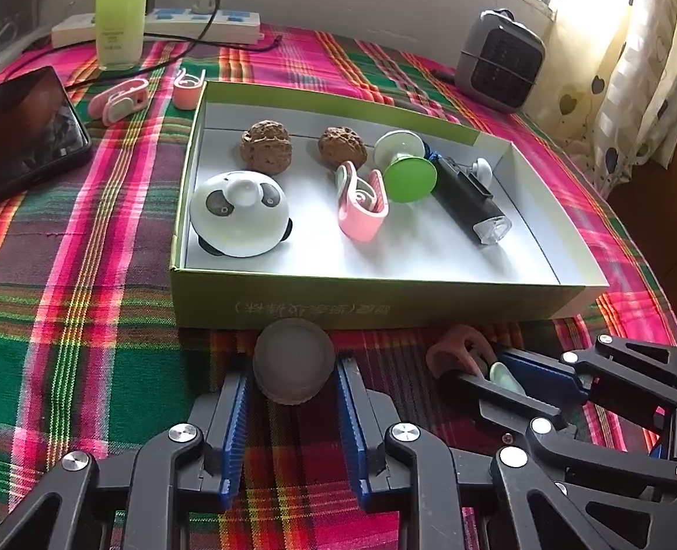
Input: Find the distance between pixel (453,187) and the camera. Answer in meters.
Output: Close to 0.215 m.
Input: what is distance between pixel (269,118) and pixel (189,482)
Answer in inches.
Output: The distance is about 8.1 in.
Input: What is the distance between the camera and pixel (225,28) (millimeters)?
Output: Looks like 312 mm.
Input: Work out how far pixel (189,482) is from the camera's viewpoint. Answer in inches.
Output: The depth is 2.5 in.
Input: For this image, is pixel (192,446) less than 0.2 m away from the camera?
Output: yes
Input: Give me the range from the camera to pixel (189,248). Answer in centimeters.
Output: The depth is 14.5 cm.
